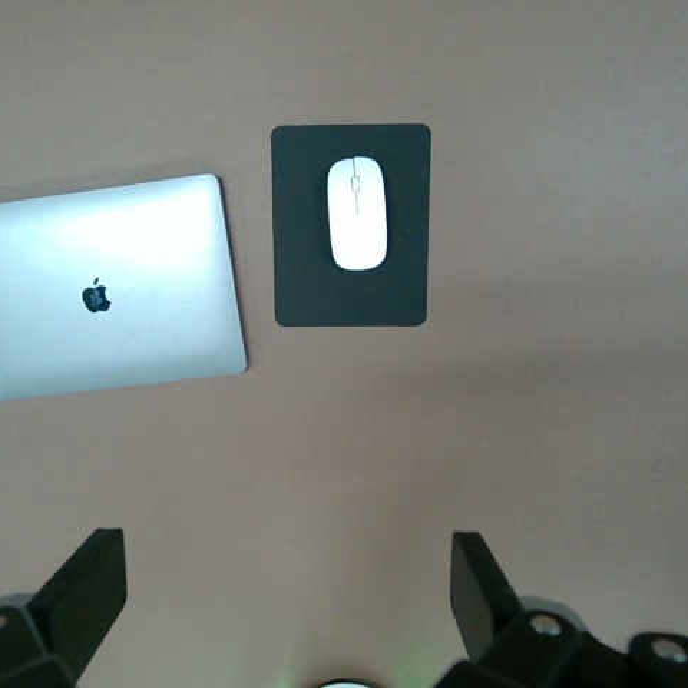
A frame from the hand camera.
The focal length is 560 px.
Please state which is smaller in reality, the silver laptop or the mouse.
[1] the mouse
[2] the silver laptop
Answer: 1
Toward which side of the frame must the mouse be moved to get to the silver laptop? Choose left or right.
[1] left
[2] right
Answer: 1
